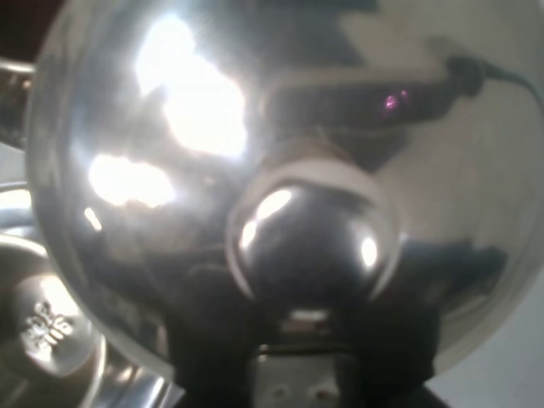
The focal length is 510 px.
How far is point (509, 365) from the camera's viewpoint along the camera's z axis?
0.175 m

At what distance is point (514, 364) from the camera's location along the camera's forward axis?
0.176m

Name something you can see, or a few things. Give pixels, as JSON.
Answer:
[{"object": "teapot", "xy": [171, 127]}]

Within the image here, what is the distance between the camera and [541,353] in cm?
17.7

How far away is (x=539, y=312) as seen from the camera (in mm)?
179

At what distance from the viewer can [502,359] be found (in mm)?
176

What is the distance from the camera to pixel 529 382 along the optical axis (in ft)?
0.576
